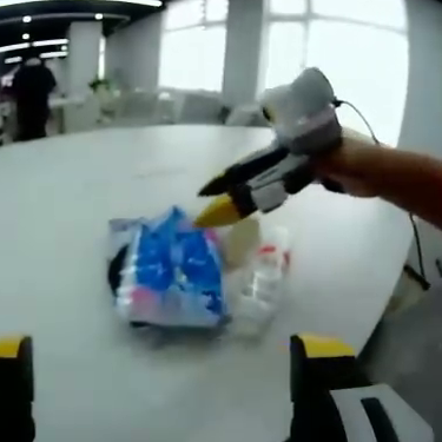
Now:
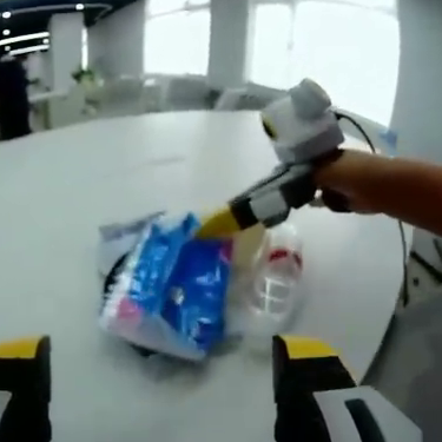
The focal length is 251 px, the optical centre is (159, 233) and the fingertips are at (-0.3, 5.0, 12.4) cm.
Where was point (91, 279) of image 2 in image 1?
[98, 266]
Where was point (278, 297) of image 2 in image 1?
[266, 289]
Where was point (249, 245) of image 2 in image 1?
[242, 241]
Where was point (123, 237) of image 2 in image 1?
[128, 229]
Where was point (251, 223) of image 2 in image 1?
[251, 211]
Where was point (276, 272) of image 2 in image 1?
[265, 267]
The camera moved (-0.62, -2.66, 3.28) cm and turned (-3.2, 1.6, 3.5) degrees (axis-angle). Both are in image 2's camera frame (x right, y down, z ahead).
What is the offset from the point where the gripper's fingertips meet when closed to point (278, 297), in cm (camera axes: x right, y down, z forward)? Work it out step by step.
In image 1: (266, 289)
Lens distortion: too large to triangulate
Depth by eye ≈ 22.8 cm
Right of the camera ≈ 12.1 cm
Down from the camera ≈ 6.5 cm
Offset = (right, down, depth) - fingertips = (12.1, 6.5, 22.8) - (-0.3, 5.0, 12.4) = (12.4, 1.5, 10.4) cm
If I closed now, would that point be between the fingertips? no
